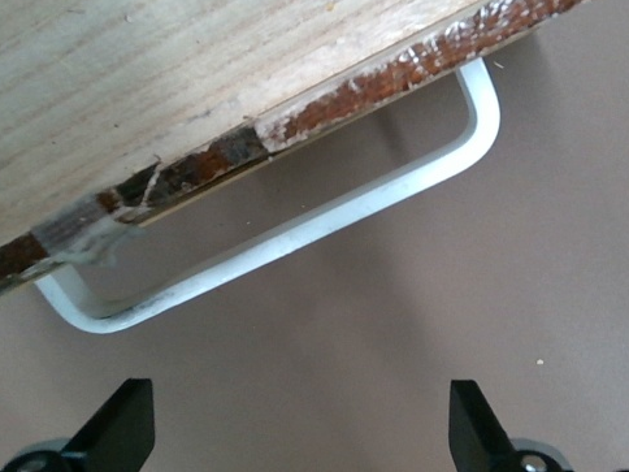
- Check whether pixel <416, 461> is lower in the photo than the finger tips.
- Yes.
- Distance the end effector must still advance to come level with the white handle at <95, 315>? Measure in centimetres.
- 1.6 cm.
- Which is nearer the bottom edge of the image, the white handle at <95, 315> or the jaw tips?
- The jaw tips.
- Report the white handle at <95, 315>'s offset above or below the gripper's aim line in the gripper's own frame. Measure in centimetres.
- 2.2 cm up.
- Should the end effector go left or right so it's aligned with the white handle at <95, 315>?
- Left.
